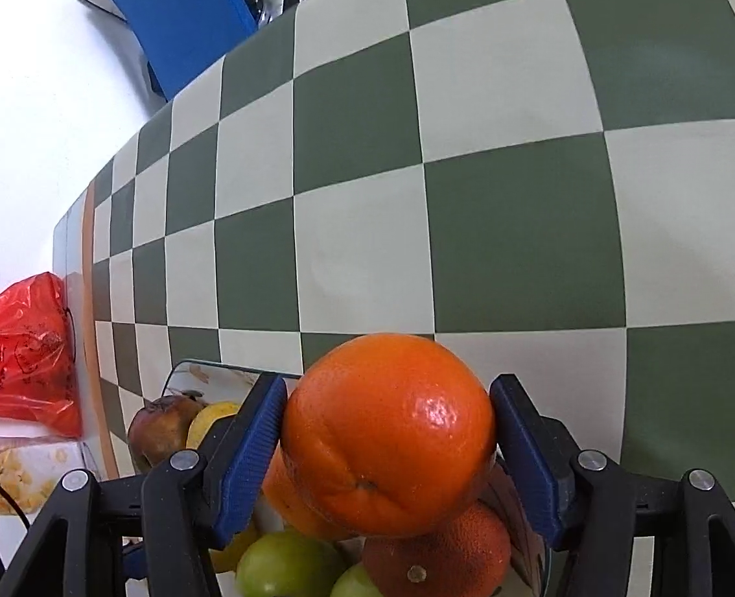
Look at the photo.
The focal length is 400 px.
The distance between the camera and the point at (414,409) comes out to 9.1cm.
The distance between the lens and the point at (233,465) is 7.7cm.
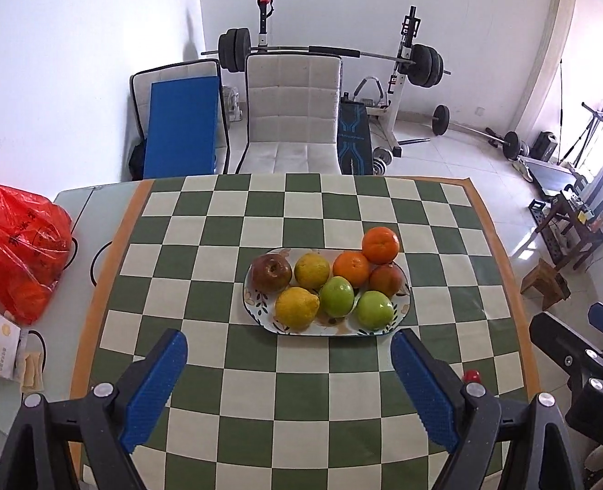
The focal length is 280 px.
The distance between the camera and the point at (329,380) comes out to 37.9cm.
The distance between the lens and the point at (112,133) is 84.5cm.
